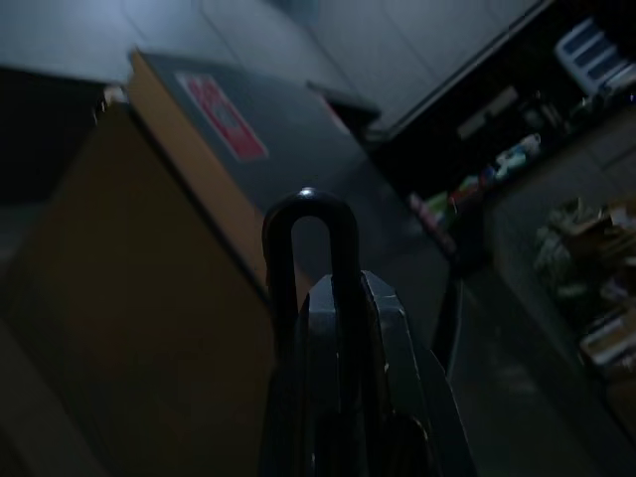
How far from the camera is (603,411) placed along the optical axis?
944mm

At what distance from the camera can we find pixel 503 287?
951 millimetres

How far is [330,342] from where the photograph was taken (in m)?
0.077

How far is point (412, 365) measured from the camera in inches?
2.79

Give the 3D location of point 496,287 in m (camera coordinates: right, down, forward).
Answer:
(0.411, 0.122, 0.951)

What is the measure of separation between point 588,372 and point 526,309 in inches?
10.06

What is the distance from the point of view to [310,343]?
77 millimetres

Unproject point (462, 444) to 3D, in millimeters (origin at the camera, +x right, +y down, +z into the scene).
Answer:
(22, 33, 63)

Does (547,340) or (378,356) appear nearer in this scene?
(378,356)

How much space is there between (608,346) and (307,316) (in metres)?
1.205

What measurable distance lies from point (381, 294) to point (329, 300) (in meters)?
0.012

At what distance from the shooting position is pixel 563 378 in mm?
932

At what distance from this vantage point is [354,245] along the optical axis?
0.298ft

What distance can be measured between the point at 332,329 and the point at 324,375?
0.038 feet

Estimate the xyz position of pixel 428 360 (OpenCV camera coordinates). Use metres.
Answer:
(0.020, 0.023, 0.074)

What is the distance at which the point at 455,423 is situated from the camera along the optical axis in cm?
6.6

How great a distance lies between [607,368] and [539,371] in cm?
21.6

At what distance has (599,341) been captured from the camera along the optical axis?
1.037 meters

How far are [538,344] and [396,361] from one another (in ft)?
3.291
